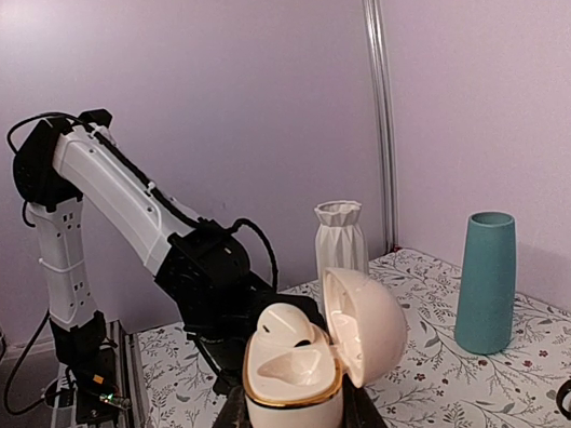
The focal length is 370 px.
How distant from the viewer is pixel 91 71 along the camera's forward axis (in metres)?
0.621

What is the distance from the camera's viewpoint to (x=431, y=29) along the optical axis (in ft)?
2.314

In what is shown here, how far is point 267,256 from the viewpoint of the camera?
2.831ft

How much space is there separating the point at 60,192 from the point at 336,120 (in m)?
0.652

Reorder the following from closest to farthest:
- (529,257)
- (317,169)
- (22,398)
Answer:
(22,398) → (529,257) → (317,169)

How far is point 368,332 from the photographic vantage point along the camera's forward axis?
0.070 m

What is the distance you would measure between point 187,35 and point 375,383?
729 mm

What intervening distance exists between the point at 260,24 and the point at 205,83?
186 millimetres

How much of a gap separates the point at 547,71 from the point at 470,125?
0.215m

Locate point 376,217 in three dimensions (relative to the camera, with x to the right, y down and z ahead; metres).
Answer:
(0.246, 0.010, 0.981)

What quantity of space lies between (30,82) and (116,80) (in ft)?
0.590

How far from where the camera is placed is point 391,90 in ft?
2.877

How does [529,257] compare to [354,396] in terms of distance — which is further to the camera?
[529,257]

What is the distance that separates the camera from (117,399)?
1.575 ft

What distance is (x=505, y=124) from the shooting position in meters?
0.604

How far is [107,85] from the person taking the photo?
0.641 meters

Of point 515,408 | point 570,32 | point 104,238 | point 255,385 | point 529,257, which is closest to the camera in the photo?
point 255,385

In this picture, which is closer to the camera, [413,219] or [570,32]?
[570,32]

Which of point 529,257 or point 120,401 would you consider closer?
point 120,401

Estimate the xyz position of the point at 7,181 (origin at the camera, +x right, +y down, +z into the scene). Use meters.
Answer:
(-0.557, -0.064, 0.589)

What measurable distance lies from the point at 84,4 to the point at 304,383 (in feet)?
2.600

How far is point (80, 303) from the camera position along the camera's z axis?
0.461 meters

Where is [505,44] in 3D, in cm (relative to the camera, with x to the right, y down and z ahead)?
(40.9, -31.5, 55.2)
